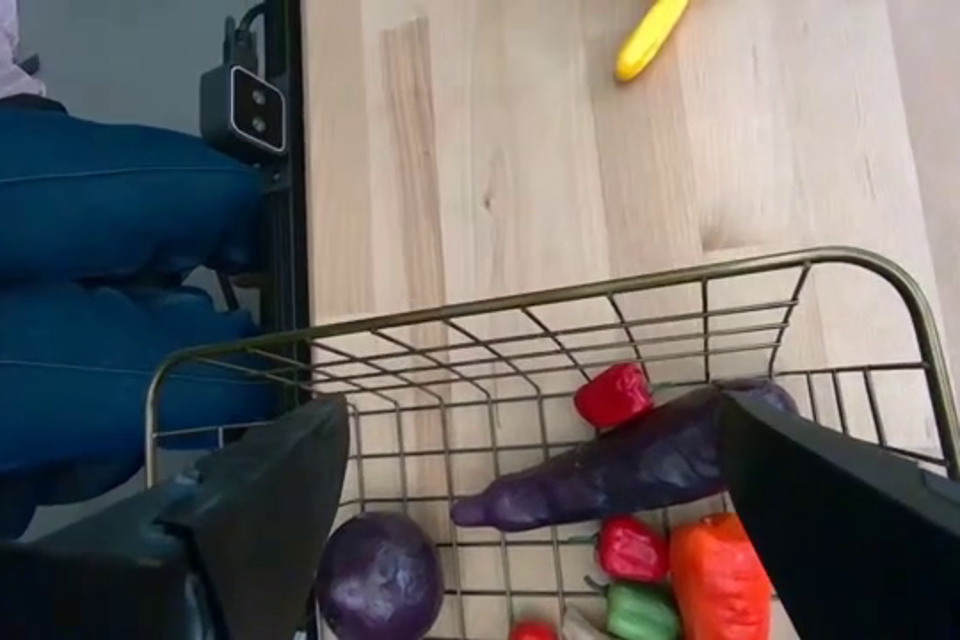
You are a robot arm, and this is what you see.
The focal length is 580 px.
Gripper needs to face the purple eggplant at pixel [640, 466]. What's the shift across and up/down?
Right: 61 millimeters / down: 95 millimeters
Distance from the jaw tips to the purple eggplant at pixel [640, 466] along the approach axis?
Approx. 120 millimeters
